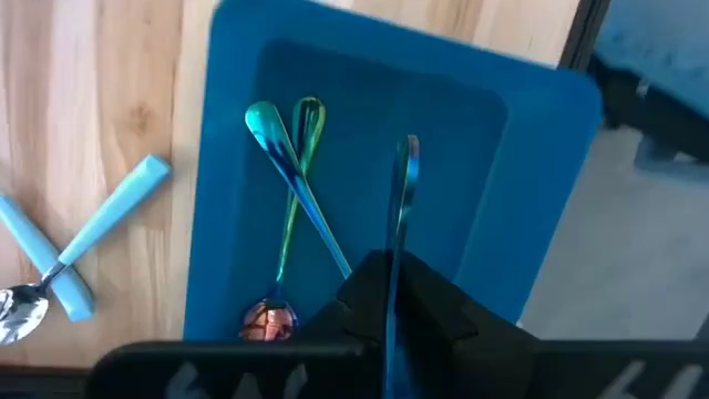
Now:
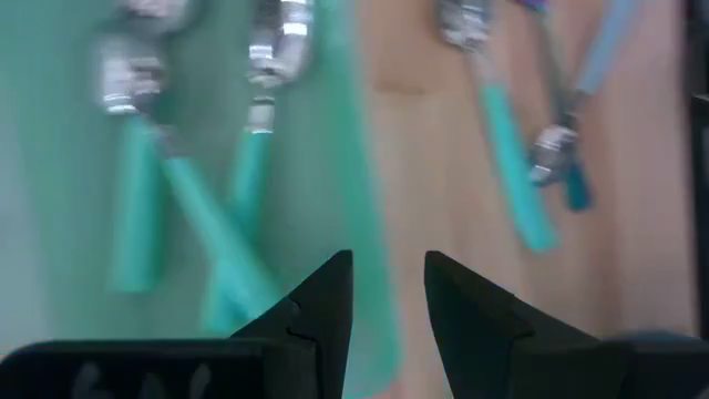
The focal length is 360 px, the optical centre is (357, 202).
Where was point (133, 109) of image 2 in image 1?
out of view
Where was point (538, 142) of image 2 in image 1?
out of view
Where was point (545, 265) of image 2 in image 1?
out of view
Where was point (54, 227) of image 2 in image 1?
out of view
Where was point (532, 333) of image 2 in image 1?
on the gripper
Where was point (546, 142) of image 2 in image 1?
out of view
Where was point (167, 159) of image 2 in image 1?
out of view
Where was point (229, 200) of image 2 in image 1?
out of view
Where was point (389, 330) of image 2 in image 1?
out of view
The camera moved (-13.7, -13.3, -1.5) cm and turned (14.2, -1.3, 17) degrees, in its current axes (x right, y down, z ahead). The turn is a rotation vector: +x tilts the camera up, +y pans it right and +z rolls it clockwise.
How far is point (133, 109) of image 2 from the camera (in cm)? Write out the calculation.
Same point in image 1: out of view, so can't triangulate
Depth by eye ≈ 18.1 cm
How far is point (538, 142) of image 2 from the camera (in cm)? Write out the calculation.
Same point in image 1: out of view, so can't triangulate
Depth by eye ≈ 23.7 cm
